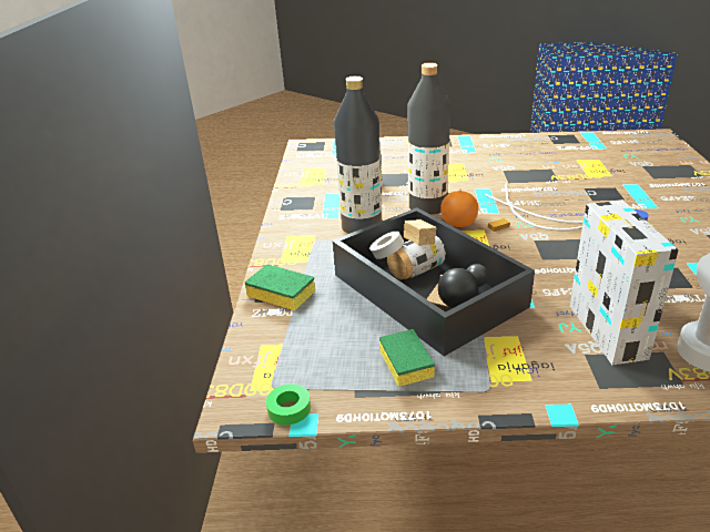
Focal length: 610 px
depth difference (the spot at pixel [389, 206] farther than the spot at pixel [572, 341]) (millimeters) = 430
depth difference (the spot at pixel [141, 269] farther than the sponge at [406, 357]) (millimeters) = 442
depth difference (the spot at pixel [336, 136] farther than the spot at pixel [22, 133]) (millimeters) = 260
the box at [621, 280] to the spot at pixel [620, 361] dist (millimeters) = 137
the box at [621, 280] z distance from camera (millimeters) = 844
